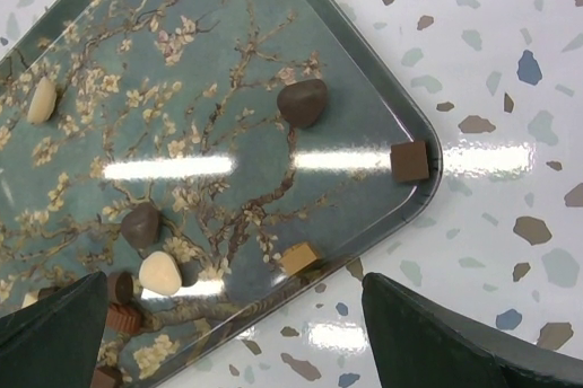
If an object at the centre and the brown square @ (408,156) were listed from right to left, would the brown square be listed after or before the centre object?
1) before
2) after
1
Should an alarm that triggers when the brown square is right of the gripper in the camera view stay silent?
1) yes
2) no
2
